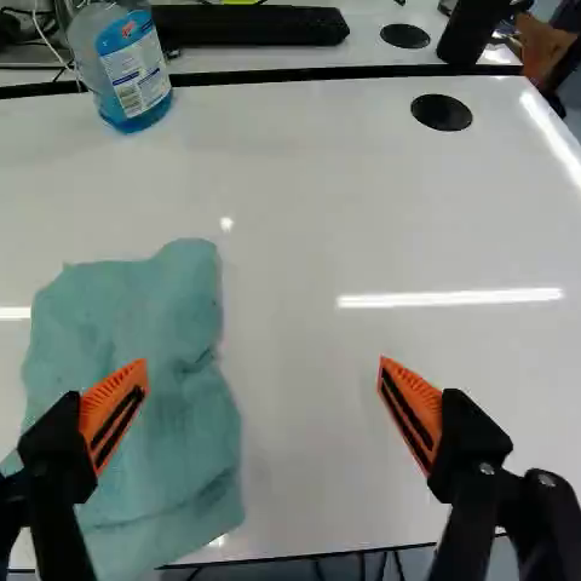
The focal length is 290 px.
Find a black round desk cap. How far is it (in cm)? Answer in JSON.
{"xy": [439, 111], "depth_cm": 42.8}
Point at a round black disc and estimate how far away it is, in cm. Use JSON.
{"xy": [400, 35], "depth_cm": 51.7}
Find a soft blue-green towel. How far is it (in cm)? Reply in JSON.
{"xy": [166, 496], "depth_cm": 20.4}
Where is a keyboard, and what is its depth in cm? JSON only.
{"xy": [184, 24], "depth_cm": 48.3}
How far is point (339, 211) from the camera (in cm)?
34.8
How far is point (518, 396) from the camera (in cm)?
25.3
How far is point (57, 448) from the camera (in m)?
0.107
